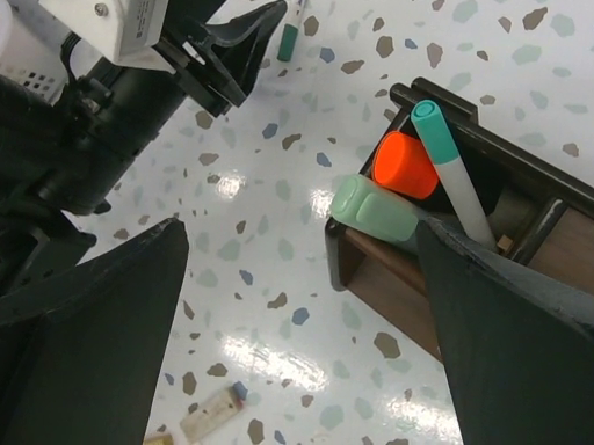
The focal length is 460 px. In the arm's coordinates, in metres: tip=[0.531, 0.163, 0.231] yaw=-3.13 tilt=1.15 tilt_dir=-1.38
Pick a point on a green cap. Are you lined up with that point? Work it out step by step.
Green cap: at (362, 204)
Where the gripper would land if it went straight down: (363, 247)
Offset right in the image: about 0.007 m
Offset up in the image: about 0.016 m
Image right, in the arm's axes = (cos(yaw), sin(yaw)) = (cos(-3.13), sin(-3.13)) = (-1.000, -0.012)
Image up, in the arm's axes = (-sin(yaw), cos(yaw)) = (0.012, -1.000)
Move = offset right * image right + offset up * image up = 0.007 * (-1.000, -0.012) + 0.016 * (0.012, -1.000) = (-0.007, -0.016) m
New position = tip + move = (0.531, 0.163) + (-0.007, -0.016) = (0.524, 0.147) m
Distance to move = sqrt((-0.007)^2 + (-0.016)^2) = 0.017 m
Lined up (within 0.02 m)? 0.017 < 0.02, so yes
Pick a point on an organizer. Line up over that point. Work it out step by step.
Organizer: at (556, 225)
Where the gripper would land if it went straight down: (363, 247)
Offset right in the image: about 0.085 m
Offset up in the image: about 0.006 m
Image right, in the arm's axes = (cos(yaw), sin(yaw)) = (cos(-3.13), sin(-3.13)) = (-1.000, -0.012)
Image up, in the arm's axes = (-sin(yaw), cos(yaw)) = (0.012, -1.000)
Move = offset right * image right + offset up * image up = 0.085 * (-1.000, -0.012) + 0.006 * (0.012, -1.000) = (-0.085, -0.007) m
New position = tip + move = (0.531, 0.163) + (-0.085, -0.007) = (0.446, 0.156) m
Distance to move = sqrt((-0.085)^2 + (-0.007)^2) = 0.085 m
Lined up already (within 0.02 m)? 0.085 >= 0.02, so no
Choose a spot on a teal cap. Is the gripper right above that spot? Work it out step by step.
Teal cap: at (427, 117)
Where the gripper would land if it went straight down: (363, 247)
Offset right in the image: about 0.039 m
Offset up in the image: about 0.050 m
Image right, in the arm's axes = (cos(yaw), sin(yaw)) = (cos(-3.13), sin(-3.13)) = (-1.000, -0.012)
Image up, in the arm's axes = (-sin(yaw), cos(yaw)) = (0.012, -1.000)
Move = offset right * image right + offset up * image up = 0.039 * (-1.000, -0.012) + 0.050 * (0.012, -1.000) = (-0.038, -0.050) m
New position = tip + move = (0.531, 0.163) + (-0.038, -0.050) = (0.493, 0.113) m
Distance to move = sqrt((-0.038)^2 + (-0.050)^2) = 0.063 m
Lined up (within 0.02 m)? 0.063 >= 0.02, so no
